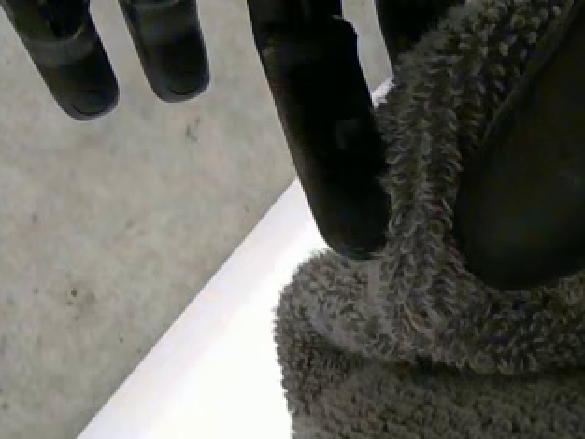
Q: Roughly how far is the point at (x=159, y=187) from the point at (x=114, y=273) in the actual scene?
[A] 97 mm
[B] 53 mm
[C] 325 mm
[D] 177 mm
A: [A] 97 mm
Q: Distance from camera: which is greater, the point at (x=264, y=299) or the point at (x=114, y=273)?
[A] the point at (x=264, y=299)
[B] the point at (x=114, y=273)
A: [B] the point at (x=114, y=273)
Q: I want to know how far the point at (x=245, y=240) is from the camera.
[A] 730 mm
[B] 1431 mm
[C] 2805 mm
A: [A] 730 mm
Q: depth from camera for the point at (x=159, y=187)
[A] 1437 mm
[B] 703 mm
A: [B] 703 mm
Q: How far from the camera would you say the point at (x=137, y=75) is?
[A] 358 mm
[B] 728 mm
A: [B] 728 mm
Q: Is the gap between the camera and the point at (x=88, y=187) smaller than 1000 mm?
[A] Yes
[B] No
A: [A] Yes
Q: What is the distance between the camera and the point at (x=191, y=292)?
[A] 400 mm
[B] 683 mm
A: [B] 683 mm
